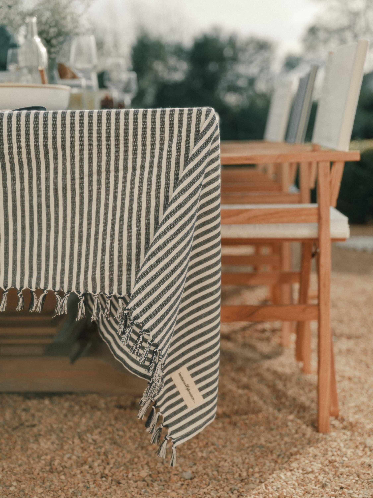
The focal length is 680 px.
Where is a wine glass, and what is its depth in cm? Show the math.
Pixel: (115, 76)
Edge pixels: (115, 57), (115, 107)
Apparent size = 107 - 57 = 50 px
Actual size ≈ 15.9 cm
Distance from the camera = focal length * actual size / apparent size = 680 * 15.9 / 50 = 216.2 cm
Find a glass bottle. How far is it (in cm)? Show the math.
Pixel: (33, 55)
Edge pixels: (32, 17), (33, 82)
Apparent size = sqrt((33 - 32)^2 + (82 - 17)^2) = 65 px
Actual size ≈ 15.4 cm
Distance from the camera = focal length * actual size / apparent size = 680 * 15.4 / 65 = 161.1 cm
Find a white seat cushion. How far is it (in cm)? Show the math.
Pixel: (284, 228)
Edge pixels: (221, 226), (348, 227)
Apparent size = sqrt((348 - 221)^2 + (227 - 226)^2) = 127 px
Actual size ≈ 28.0 cm
Distance from the camera = focal length * actual size / apparent size = 680 * 28.0 / 127 = 149.9 cm
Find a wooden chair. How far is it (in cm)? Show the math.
Pixel: (305, 219)
Edge pixels: (320, 429), (337, 49)
Apparent size = sqrt((337 - 320)^2 + (429 - 49)^2) = 380 px
Actual size ≈ 84.0 cm
Distance from the camera = focal length * actual size / apparent size = 680 * 84.0 / 380 = 150.3 cm
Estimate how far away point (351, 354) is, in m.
1.886
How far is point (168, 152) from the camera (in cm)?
118.4
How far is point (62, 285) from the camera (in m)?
1.203
